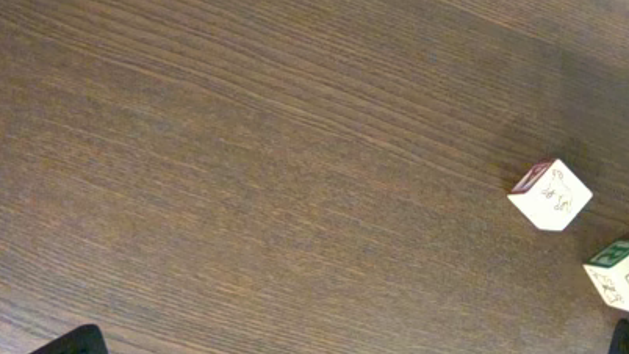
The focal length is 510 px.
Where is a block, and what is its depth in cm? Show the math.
Pixel: (551, 195)
Edge pixels: (528, 217), (571, 173)
Apparent size = √((571 − 528)² + (217 − 173)²) = 62 px
Real size ≈ 3.5 cm
Depth = focal length × real size / apparent size = 510 × 3.5 / 62 = 28.8 cm
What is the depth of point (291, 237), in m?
0.304
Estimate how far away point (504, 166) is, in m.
0.324
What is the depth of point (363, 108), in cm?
31.7
